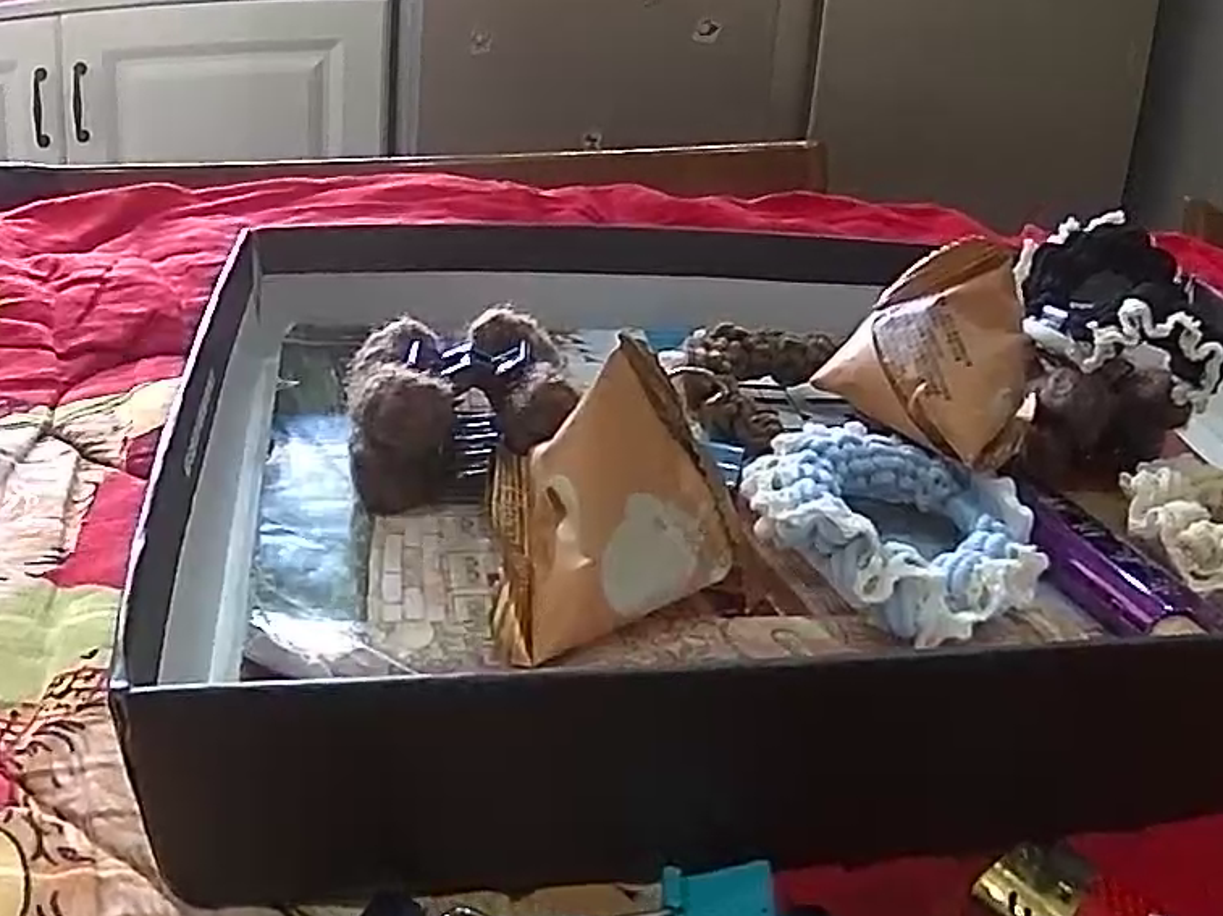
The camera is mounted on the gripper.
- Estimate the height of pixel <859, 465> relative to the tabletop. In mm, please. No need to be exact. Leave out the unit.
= 21
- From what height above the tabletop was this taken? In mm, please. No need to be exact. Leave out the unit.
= 136
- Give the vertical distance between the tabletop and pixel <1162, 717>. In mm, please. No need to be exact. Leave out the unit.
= 25
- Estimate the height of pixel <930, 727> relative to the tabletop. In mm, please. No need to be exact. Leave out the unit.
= 27
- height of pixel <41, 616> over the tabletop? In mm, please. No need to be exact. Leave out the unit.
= 0
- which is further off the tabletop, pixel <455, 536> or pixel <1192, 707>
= pixel <1192, 707>
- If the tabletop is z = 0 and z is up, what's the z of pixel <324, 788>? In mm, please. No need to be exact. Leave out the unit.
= 23
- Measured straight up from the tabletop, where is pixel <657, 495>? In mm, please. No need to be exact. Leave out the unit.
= 31
